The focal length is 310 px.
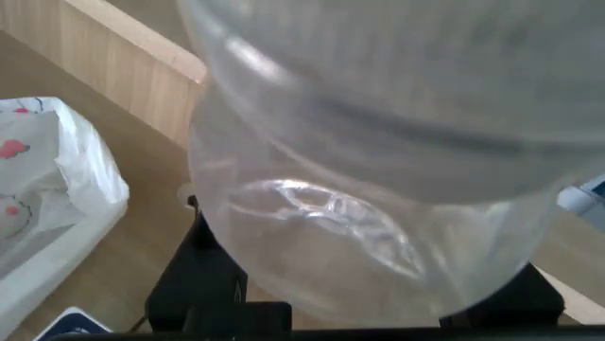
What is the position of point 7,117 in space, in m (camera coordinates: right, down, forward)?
(-0.337, -0.055, 0.349)

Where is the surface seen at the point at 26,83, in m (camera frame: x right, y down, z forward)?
(-0.513, -0.154, 0.569)

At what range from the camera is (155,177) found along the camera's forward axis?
1.717 ft

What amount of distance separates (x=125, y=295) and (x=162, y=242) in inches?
3.43

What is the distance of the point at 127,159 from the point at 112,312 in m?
0.267

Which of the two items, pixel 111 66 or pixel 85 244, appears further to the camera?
pixel 111 66

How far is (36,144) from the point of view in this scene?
15.00 inches

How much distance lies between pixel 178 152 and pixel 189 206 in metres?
0.142

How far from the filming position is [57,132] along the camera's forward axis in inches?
14.93

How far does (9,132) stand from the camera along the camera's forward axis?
0.354 m

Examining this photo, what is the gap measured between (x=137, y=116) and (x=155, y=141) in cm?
7.8

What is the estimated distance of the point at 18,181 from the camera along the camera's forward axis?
1.229ft

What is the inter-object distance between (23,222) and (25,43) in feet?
1.601

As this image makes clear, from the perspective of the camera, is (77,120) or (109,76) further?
(109,76)

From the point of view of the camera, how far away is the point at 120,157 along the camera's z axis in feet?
1.706

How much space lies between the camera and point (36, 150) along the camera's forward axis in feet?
1.256

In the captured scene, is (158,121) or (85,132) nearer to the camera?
(85,132)

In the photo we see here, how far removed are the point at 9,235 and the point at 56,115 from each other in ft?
0.503

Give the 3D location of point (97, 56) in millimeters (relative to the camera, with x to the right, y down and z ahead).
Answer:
(-392, -212, 587)

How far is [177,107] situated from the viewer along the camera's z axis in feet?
1.849

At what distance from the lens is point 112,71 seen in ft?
1.933
